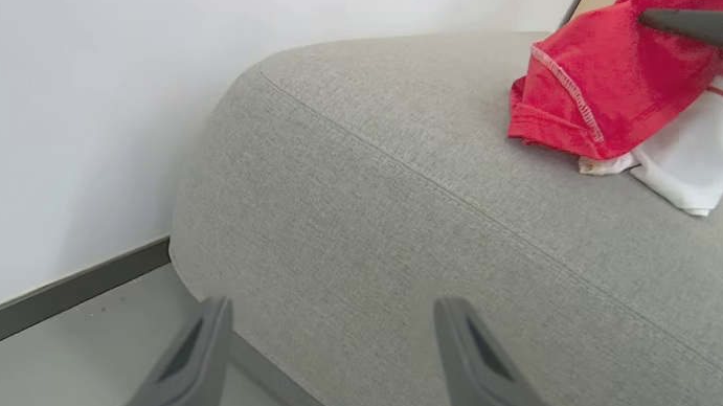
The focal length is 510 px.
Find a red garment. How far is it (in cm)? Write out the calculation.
Location: (617, 77)
Edge pixels: (605, 6), (677, 116)
Size in the image = sqrt((677 - 605)^2 + (116 - 6)^2) = 131 px
Real size: about 9.4 cm
Depth = focal length * real size / size in the image = 510 * 9.4 / 131 = 36.6 cm
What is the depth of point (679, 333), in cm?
30.3
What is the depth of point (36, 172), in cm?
43.0
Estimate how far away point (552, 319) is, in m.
0.32
